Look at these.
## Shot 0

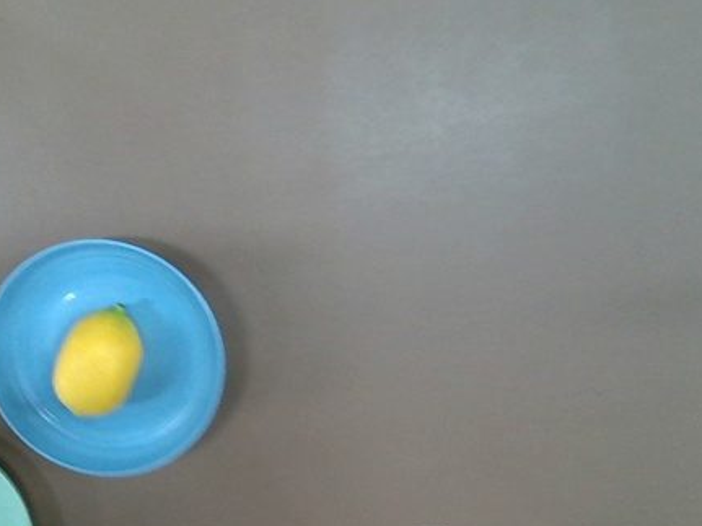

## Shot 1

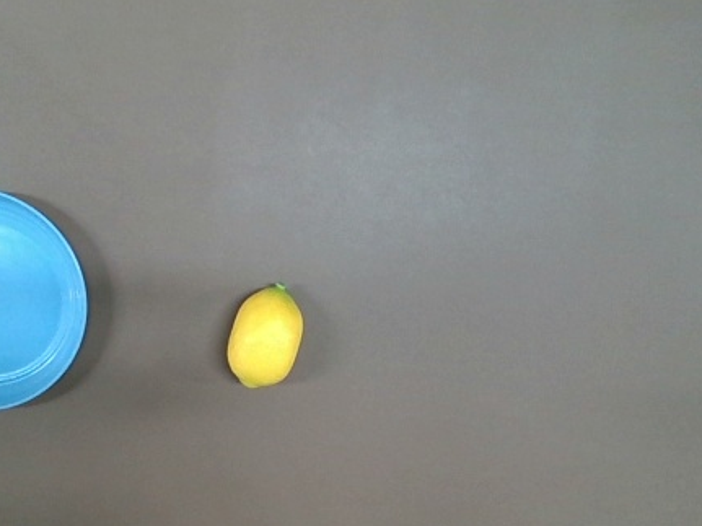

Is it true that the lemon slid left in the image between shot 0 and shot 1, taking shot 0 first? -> no
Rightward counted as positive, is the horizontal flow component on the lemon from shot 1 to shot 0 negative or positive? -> negative
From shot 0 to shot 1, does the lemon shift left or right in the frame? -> right
